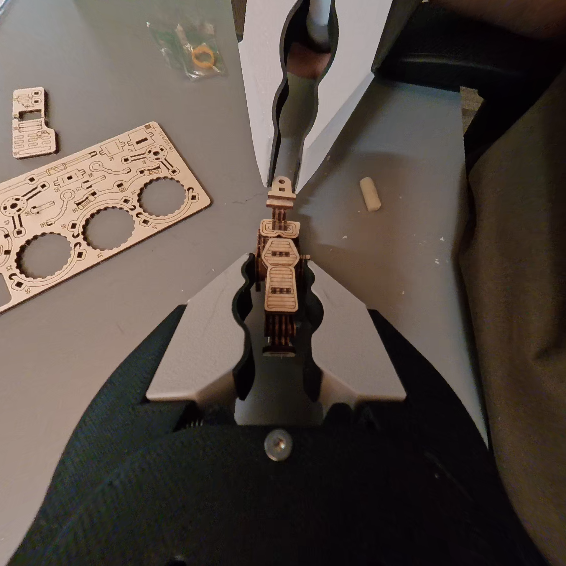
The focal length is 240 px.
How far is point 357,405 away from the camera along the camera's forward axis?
0.208ft

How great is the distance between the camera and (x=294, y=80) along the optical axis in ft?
0.711

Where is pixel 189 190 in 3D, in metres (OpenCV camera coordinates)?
(-0.069, -0.068, 0.174)

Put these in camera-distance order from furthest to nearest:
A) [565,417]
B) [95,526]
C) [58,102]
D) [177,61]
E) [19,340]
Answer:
[177,61], [58,102], [19,340], [565,417], [95,526]

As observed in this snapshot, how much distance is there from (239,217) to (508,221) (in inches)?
6.92

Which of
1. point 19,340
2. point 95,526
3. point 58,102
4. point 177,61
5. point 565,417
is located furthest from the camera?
point 177,61

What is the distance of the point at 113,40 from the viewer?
0.708 feet

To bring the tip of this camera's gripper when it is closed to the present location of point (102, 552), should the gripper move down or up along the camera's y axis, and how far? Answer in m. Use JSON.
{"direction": "down", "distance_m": 0.057}

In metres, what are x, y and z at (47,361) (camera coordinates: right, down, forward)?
(-0.137, 0.046, 0.138)

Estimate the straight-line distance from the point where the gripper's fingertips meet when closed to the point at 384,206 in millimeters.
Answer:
97

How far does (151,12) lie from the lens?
230mm

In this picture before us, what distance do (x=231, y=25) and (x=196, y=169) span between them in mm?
173

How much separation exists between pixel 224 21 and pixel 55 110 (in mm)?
178

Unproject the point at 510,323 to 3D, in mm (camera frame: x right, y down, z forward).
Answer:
(131, 23, 137)

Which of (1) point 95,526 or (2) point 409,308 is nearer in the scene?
(1) point 95,526

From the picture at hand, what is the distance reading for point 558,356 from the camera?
12.0 centimetres

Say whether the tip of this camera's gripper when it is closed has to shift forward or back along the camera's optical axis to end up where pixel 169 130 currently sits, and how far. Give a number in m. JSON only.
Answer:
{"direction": "forward", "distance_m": 0.039}

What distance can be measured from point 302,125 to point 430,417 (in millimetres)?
222

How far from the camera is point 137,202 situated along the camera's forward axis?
0.169m

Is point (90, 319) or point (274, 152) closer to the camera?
point (274, 152)

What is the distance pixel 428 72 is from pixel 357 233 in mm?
171

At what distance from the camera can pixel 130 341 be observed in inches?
5.69

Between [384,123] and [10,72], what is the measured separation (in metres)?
0.318

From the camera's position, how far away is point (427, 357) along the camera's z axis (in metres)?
0.154

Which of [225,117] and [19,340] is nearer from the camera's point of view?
[19,340]

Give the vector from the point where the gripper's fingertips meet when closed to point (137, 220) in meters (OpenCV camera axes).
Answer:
(-0.101, -0.029, 0.012)

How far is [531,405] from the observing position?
0.410ft
